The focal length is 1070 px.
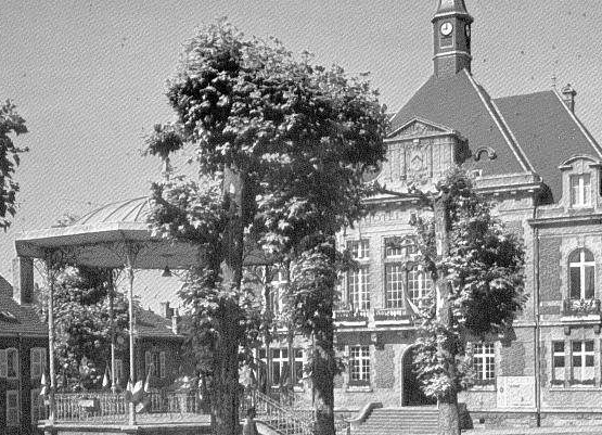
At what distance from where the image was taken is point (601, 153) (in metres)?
49.3

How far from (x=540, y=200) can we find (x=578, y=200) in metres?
1.73

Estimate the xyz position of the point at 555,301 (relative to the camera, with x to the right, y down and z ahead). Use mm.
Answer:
(11029, 3615, 46131)

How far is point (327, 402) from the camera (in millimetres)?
22509

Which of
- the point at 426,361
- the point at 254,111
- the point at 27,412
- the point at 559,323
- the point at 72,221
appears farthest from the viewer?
the point at 27,412

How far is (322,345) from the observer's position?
73.8 feet

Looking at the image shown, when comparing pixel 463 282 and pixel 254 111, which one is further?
pixel 463 282

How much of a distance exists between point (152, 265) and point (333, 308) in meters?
13.8

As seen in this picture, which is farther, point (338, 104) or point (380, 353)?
point (380, 353)

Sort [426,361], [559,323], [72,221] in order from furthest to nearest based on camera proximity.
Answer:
[559,323] > [72,221] > [426,361]

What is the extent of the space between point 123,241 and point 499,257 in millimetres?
11157

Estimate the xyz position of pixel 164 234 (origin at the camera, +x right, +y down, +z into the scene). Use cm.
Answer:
(-271, 34, 2139)

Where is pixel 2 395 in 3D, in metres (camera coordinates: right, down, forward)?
(-14.62, 8.72, 53.10)

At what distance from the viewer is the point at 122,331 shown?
54.0 meters

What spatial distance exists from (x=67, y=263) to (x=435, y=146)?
2206 cm

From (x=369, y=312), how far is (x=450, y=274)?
21763 millimetres

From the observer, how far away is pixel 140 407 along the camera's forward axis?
29.3 meters

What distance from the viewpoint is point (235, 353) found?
21.1 metres

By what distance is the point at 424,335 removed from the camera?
29066 mm

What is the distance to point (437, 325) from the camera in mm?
28336

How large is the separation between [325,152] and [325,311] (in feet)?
10.9

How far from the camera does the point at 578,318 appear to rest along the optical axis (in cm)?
4530

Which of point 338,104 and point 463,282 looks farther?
point 463,282
